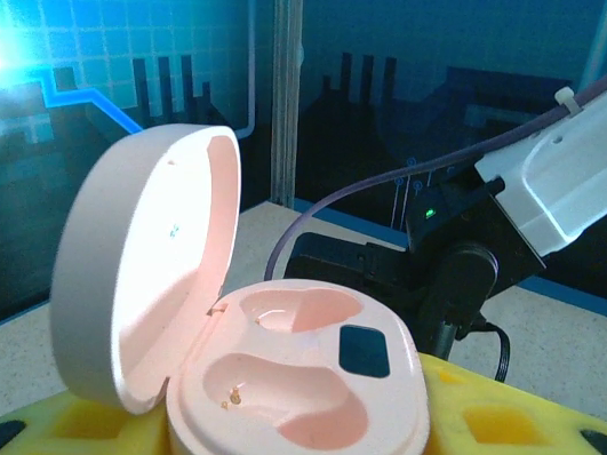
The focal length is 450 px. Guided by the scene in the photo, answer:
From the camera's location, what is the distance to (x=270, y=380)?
2.68 inches

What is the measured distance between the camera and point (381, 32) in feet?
2.413

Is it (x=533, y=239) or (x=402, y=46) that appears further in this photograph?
(x=402, y=46)

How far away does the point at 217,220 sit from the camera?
3.78 inches

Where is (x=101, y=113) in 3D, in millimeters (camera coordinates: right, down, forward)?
(-278, -156, 599)

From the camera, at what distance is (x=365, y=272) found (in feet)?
0.933

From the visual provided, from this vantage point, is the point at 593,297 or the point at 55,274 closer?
the point at 55,274

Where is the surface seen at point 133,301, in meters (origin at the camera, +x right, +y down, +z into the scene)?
(-0.026, 0.011, 0.067)

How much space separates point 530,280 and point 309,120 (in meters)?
0.488

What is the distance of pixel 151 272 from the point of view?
2.95 inches

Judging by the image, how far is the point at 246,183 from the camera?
35.01 inches

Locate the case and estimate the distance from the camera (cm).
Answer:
(305, 382), 6.7 cm

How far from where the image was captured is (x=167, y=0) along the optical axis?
0.627 metres

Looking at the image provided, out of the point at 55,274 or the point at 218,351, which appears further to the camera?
the point at 218,351

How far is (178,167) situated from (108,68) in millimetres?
599

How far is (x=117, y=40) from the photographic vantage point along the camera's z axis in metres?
0.585

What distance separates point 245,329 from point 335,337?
0.016 m

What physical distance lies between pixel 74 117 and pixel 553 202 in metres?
0.562
